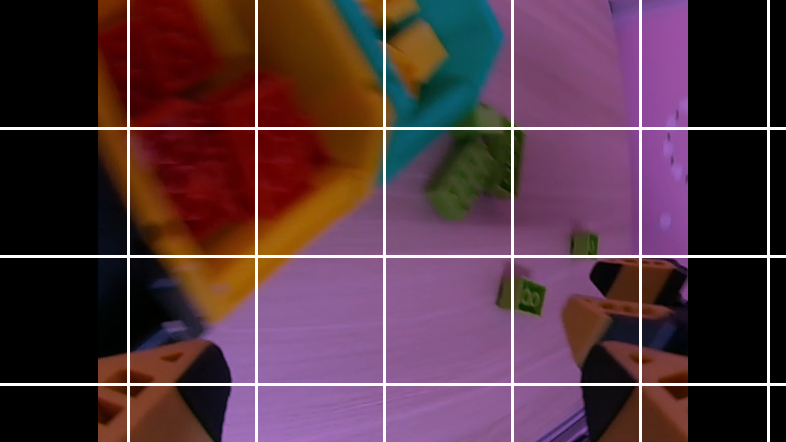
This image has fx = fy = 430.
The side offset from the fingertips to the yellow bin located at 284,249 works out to 60 millimeters left.
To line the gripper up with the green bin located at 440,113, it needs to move 23 millimeters right.
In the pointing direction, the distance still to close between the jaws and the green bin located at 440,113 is 202 millimeters.
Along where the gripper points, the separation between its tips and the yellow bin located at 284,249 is 101 millimeters.
